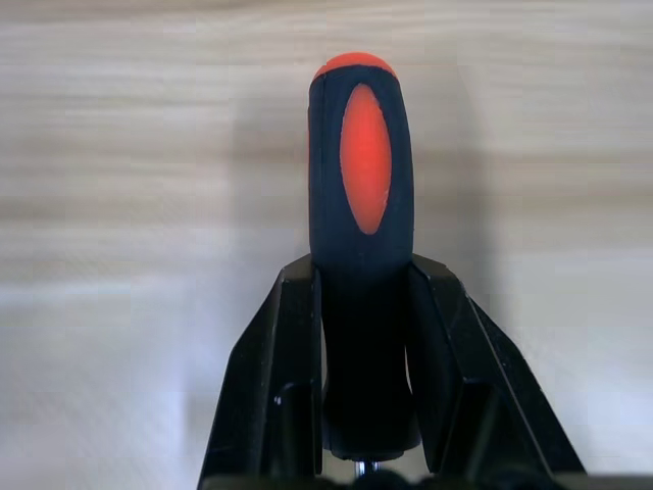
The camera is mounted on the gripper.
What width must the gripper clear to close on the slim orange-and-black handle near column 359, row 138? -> Around 2.1 centimetres, I'd say.
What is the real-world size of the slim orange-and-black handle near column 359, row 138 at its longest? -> 8.7 centimetres end to end.
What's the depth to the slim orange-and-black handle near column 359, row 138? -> That's 8.7 centimetres.
